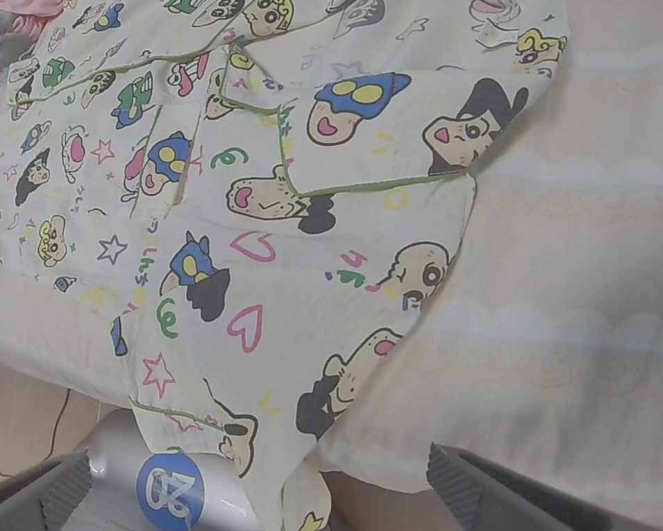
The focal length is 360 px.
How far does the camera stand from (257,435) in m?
0.157

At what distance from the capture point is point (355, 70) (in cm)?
20.0

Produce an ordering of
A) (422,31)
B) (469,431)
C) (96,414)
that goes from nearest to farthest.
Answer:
(469,431)
(422,31)
(96,414)

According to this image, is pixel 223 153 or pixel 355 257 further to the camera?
pixel 223 153

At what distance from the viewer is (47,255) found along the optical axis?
24.5 centimetres

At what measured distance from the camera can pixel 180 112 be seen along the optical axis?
0.773 ft

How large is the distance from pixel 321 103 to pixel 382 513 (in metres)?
0.598

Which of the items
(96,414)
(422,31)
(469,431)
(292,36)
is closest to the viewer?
(469,431)

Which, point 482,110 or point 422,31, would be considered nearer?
point 482,110

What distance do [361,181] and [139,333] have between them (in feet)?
0.533

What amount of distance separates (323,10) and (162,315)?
0.239 meters

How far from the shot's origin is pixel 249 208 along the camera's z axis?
0.196m

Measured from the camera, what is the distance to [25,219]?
265 millimetres

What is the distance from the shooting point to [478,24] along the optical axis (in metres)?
0.195

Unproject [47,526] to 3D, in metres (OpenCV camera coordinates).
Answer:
(-0.061, 0.060, 0.053)

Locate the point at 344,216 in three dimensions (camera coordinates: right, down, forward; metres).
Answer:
(0.007, -0.024, 0.181)

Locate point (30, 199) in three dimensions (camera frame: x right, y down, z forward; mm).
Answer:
(-287, -69, 269)

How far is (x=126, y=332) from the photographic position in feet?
0.661

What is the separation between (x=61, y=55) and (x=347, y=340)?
457 mm

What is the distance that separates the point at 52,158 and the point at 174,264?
0.208 metres

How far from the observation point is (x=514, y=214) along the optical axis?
0.169 metres

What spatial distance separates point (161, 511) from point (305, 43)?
47.8cm

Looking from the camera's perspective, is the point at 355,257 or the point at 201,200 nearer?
the point at 355,257
